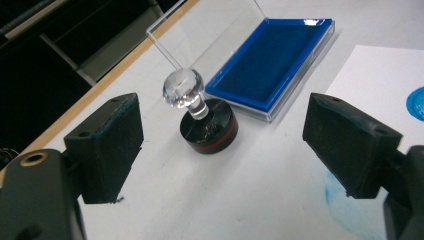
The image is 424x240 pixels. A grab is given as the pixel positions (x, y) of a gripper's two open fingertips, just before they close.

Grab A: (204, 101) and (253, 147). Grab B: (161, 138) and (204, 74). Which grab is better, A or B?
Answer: B

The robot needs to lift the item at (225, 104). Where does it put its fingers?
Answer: [[167, 123], [221, 87]]

